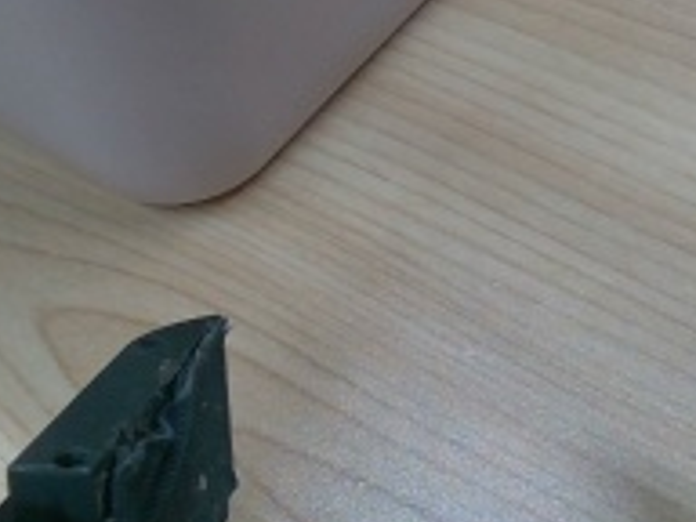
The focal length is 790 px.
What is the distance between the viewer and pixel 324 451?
12.6 cm

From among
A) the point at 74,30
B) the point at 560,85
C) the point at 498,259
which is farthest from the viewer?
the point at 560,85

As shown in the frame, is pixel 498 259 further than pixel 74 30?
Yes

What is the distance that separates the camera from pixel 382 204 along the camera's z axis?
152mm

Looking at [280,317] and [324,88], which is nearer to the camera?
[280,317]

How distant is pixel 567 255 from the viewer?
143mm

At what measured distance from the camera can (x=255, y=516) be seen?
0.121 meters

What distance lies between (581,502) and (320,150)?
0.084m

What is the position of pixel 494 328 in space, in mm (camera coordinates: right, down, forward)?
(26, 12, 136)

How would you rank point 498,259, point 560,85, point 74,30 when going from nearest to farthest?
1. point 74,30
2. point 498,259
3. point 560,85

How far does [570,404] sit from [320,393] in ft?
0.136

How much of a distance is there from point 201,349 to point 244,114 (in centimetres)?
6.5

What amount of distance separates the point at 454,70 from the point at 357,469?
90 millimetres

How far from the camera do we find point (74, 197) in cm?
15.9

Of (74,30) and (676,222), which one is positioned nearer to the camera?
(74,30)

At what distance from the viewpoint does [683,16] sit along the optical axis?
0.175 metres

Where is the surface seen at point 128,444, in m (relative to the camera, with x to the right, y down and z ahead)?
(-0.019, 0.016, 0.070)

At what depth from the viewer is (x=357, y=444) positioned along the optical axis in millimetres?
126

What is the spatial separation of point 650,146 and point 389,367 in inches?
2.80

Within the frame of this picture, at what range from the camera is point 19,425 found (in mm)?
133

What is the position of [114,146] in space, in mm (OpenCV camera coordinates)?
(-40, -19, 141)

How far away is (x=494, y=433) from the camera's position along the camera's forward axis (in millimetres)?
125
